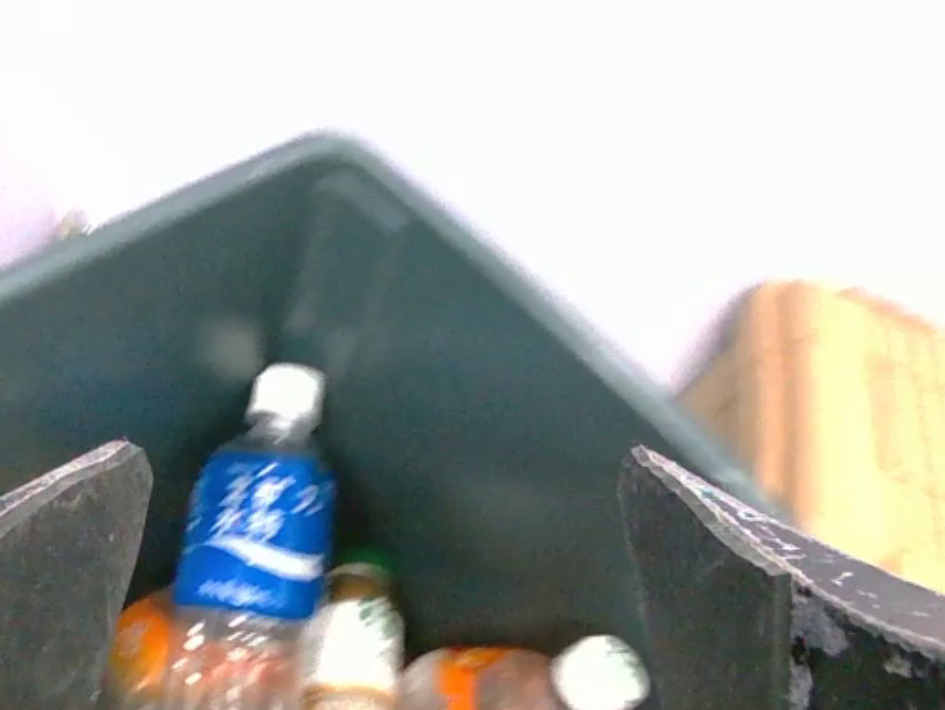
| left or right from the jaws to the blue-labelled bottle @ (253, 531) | left |
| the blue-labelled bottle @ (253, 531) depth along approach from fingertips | 3 inches |
